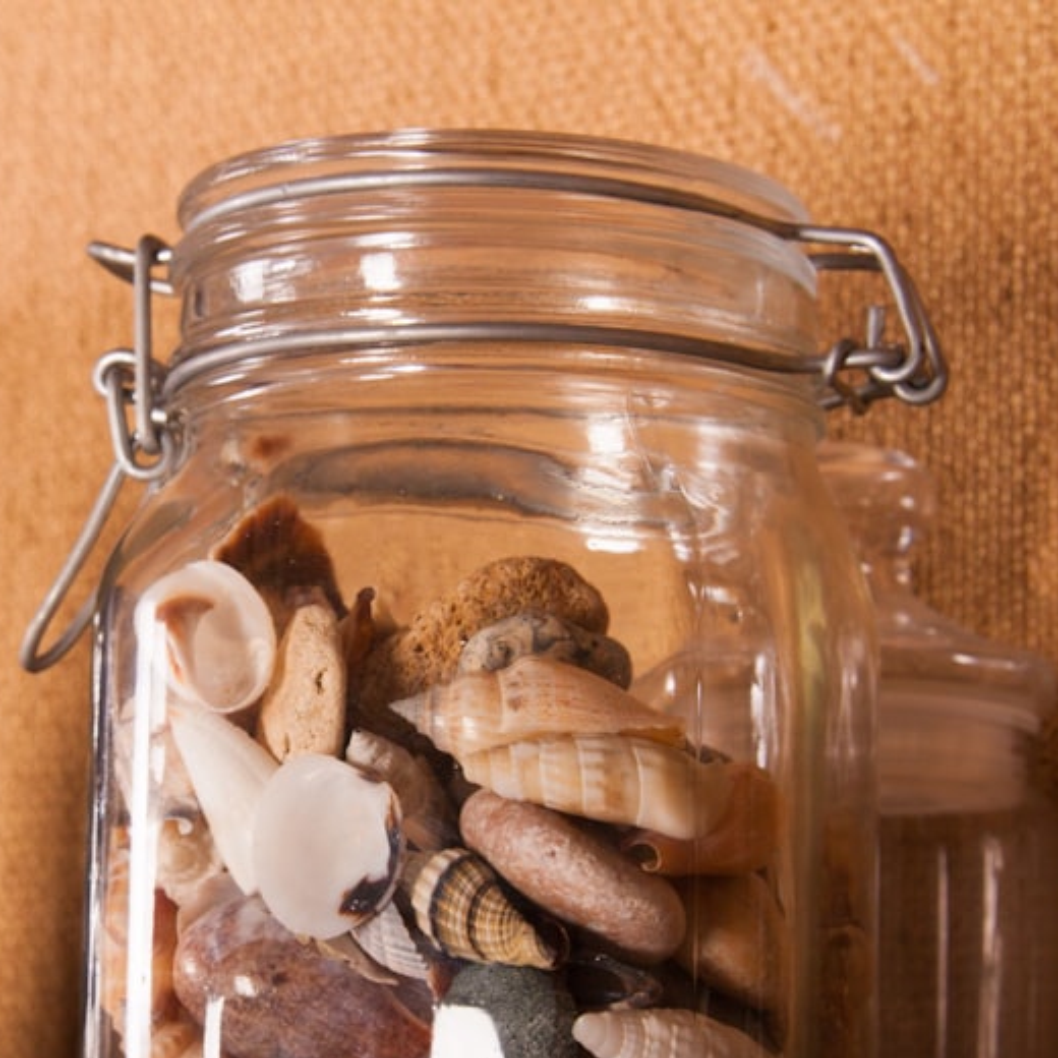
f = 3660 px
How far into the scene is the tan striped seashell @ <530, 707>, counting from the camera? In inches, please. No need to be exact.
19 inches
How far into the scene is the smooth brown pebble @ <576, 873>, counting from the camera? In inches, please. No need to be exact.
18 inches
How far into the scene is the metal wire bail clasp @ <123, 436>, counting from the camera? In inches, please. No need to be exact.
22 inches
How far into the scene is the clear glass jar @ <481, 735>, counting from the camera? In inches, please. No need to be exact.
19 inches
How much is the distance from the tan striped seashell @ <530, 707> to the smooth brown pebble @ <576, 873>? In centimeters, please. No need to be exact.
2 centimeters
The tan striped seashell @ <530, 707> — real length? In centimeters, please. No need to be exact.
4 centimeters
